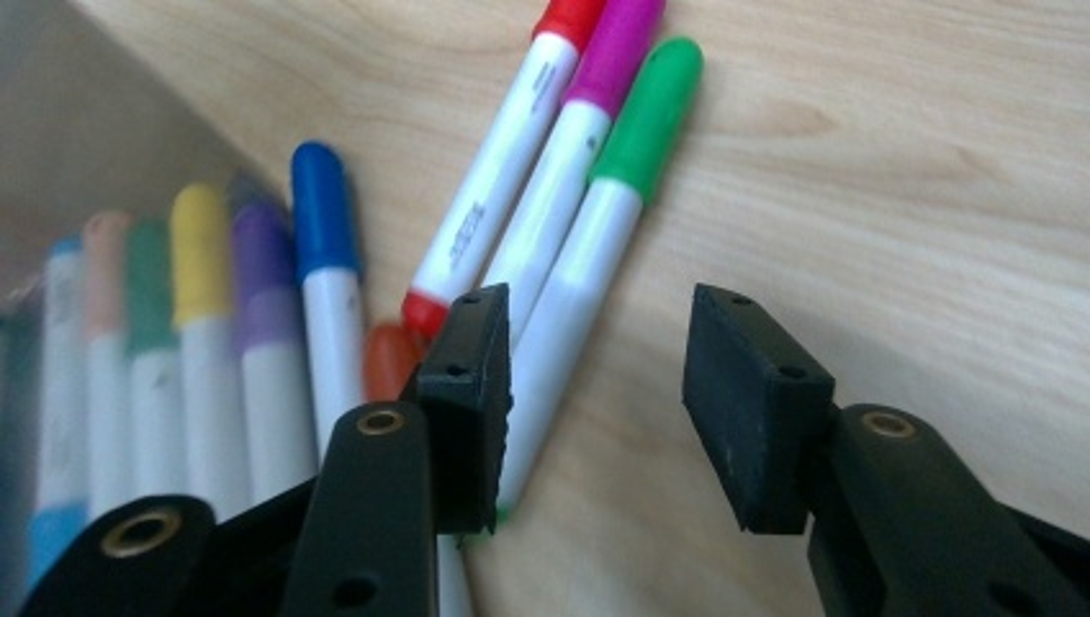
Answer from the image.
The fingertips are 31 millimetres off the table.
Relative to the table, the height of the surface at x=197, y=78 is 0 millimetres.
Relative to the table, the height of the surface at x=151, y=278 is 20 millimetres.
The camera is 139 millimetres above the table.
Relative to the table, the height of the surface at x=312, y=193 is 15 millimetres.
